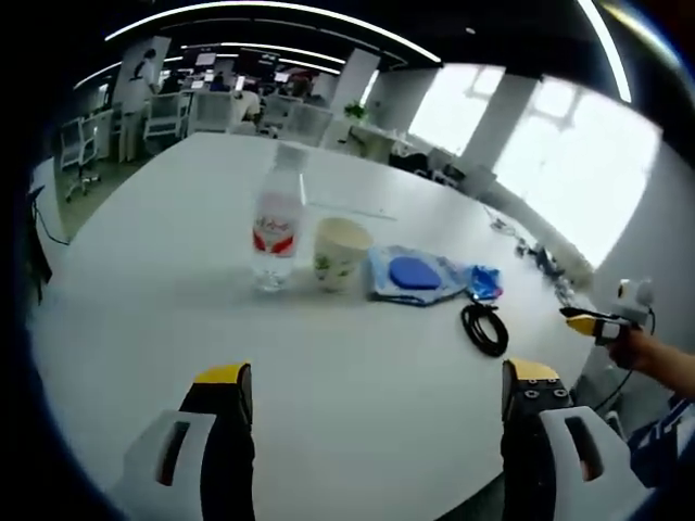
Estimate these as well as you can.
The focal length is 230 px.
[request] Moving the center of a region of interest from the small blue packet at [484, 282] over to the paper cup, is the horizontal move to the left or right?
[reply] left
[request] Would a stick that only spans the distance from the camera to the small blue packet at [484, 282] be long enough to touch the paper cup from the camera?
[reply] yes
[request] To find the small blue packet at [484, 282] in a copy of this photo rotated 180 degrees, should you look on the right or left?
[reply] left
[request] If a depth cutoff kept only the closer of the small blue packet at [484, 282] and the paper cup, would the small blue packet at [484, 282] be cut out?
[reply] yes
